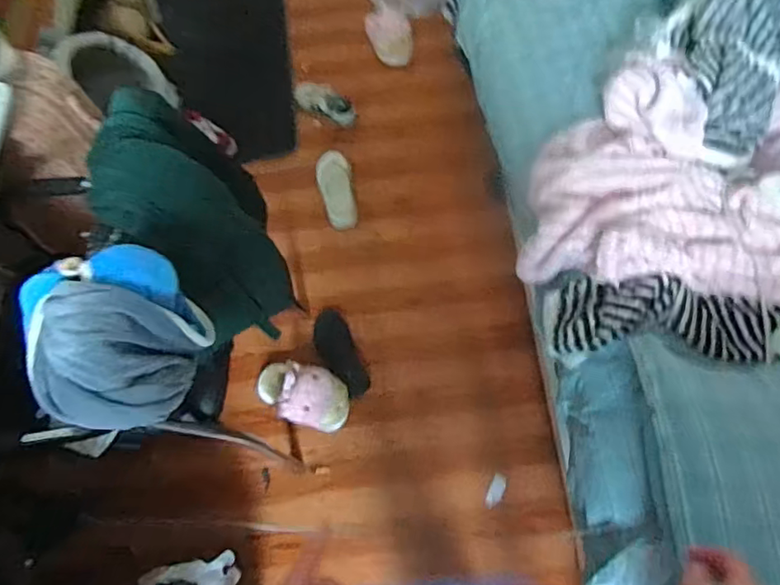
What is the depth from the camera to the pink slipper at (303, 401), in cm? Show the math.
Edge pixels: (256, 383), (350, 407)
Real size parallel to the image plane ≈ 23.5 cm
Size in pixels = sqrt((350 - 256)^2 + (407 - 383)^2) = 97 px
Focal length ≈ 570 px
Distance from the camera = focal length * real size / size in pixels = 570 * 23.5 / 97 = 138.1 cm
